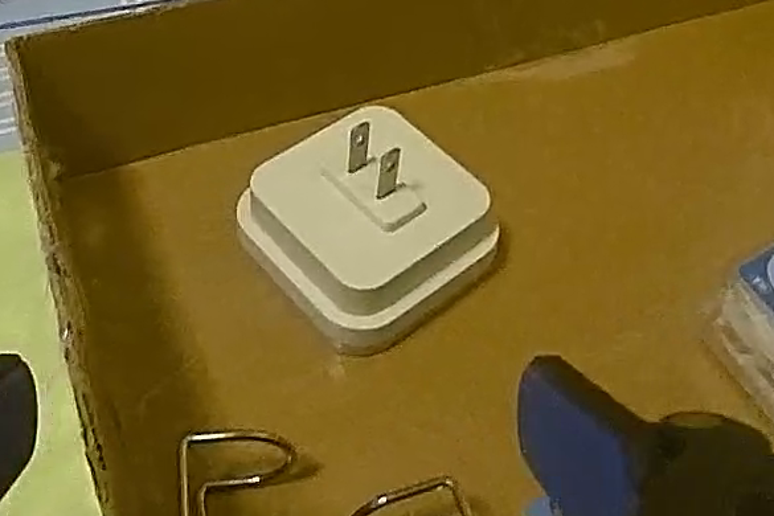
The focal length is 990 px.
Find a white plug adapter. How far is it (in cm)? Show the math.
Position in the image: (371, 228)
Opposite edges: (303, 139), (438, 307)
Apparent size = √((438 − 303)² + (307 − 139)²) = 216 px
Actual size ≈ 6.3 cm
Distance from the camera = focal length × actual size ÷ apparent size = 990 × 6.3 ÷ 216 = 28.9 cm
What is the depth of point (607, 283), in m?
0.29
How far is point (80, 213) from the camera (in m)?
0.31
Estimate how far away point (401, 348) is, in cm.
27.7
